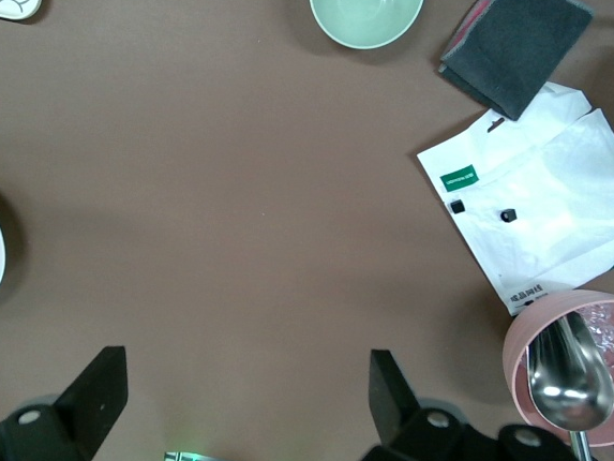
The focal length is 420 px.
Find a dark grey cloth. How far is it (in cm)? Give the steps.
Location: (510, 50)
Edge pixels: (482, 13), (551, 72)
Apparent size = √((551 - 482)² + (72 - 13)²) = 91 px
Physical size ≈ 10.8 cm
Distance = focal length · physical size / apparent size = 420 · 10.8 / 91 = 49.8 cm
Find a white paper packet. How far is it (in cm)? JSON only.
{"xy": [547, 164], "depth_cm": 51.0}
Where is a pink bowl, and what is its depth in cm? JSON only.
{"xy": [549, 308], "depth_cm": 49.1}
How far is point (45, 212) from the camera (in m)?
0.562
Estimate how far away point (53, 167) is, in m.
0.545
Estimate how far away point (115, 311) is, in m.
0.593
